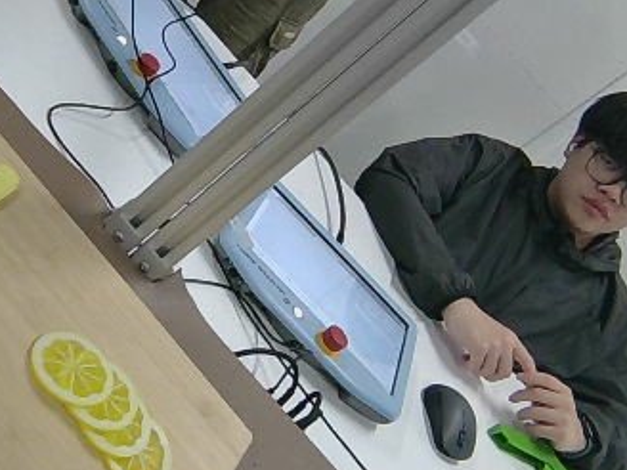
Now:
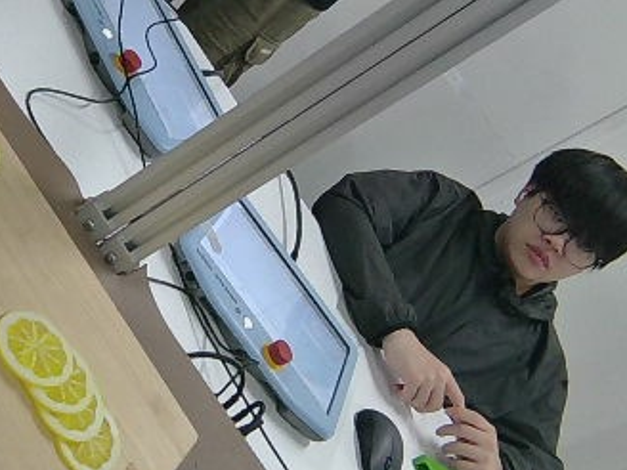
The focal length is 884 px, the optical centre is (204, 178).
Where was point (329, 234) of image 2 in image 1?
[375, 211]
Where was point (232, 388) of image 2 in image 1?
[287, 381]
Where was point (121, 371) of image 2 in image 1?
[165, 380]
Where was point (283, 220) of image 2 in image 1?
[325, 204]
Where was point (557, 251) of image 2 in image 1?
[614, 200]
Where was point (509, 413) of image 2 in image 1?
[584, 371]
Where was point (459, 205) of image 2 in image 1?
[506, 165]
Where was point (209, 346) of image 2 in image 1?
[261, 341]
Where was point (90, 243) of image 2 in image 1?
[121, 254]
